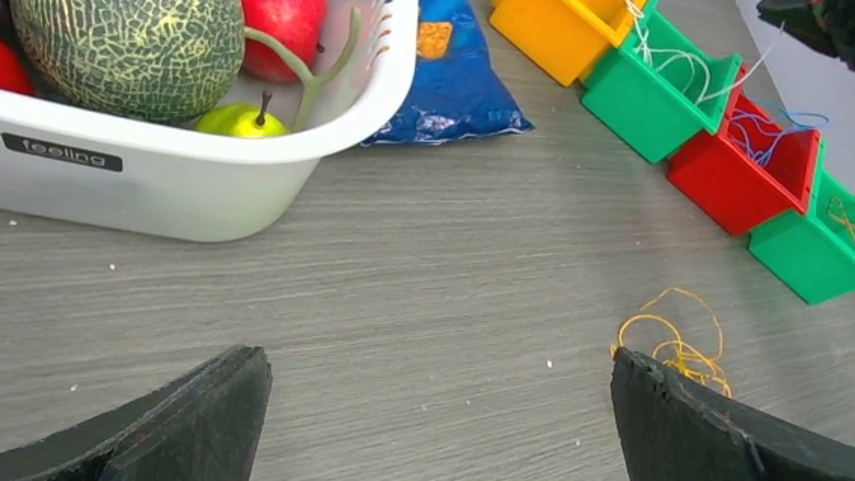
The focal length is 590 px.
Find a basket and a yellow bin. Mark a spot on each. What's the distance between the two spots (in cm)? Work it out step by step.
Basket: pixel (741, 192), depth ≈ 58.0 cm
Yellow bin: pixel (563, 14), depth ≈ 52.6 cm
Difference across the image ≈ 23.9 cm
Depth difference = 58.0 - 52.6 = 5.4 cm
Total distance = √(difference across the image² + depth difference²) = √(23.9² + 5.4²) = 24.5 cm
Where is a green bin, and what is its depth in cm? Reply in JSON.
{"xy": [810, 249], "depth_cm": 59.3}
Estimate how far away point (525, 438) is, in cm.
42.5
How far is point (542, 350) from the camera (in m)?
0.46
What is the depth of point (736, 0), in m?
0.90
